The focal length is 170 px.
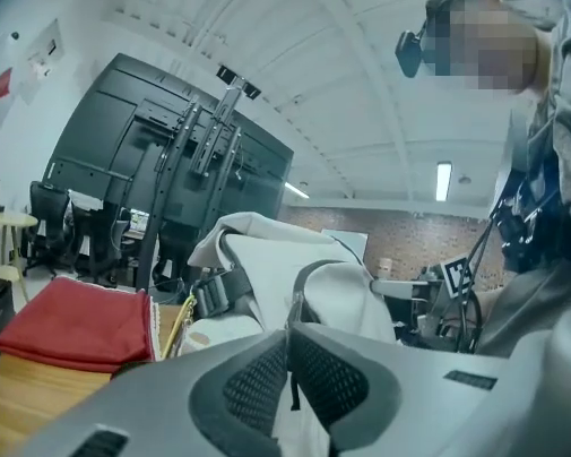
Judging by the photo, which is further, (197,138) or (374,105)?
(374,105)

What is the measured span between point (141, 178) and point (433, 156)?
3480mm

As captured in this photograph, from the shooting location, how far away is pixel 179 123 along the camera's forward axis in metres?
0.589

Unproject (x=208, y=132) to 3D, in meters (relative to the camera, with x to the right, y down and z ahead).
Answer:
(-0.344, -0.433, 0.684)

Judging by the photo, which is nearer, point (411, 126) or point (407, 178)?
point (411, 126)

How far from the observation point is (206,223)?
2.210 feet

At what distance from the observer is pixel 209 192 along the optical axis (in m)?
0.753

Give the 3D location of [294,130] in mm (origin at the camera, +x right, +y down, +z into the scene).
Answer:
(146, -1663, 2696)

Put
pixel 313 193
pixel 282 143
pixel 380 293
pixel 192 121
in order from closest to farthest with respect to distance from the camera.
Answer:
1. pixel 380 293
2. pixel 192 121
3. pixel 282 143
4. pixel 313 193

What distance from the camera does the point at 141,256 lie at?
0.506 m

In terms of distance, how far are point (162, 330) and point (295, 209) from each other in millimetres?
5611

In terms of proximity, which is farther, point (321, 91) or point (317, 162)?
point (317, 162)

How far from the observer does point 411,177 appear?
2.848 metres

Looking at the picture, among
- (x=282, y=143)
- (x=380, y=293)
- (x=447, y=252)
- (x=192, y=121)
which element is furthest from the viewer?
(x=447, y=252)

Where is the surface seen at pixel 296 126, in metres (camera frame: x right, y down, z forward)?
(0.180, -1.702, 2.617)

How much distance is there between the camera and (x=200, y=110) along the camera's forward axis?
0.623 metres

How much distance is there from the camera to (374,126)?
6.820 ft

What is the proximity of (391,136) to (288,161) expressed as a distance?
2034 mm

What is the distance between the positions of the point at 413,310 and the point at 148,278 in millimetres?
793

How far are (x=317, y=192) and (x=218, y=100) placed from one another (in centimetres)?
466.1

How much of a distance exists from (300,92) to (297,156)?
1.697 metres

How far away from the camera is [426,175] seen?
104.26 inches

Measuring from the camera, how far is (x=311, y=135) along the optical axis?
9.049 ft
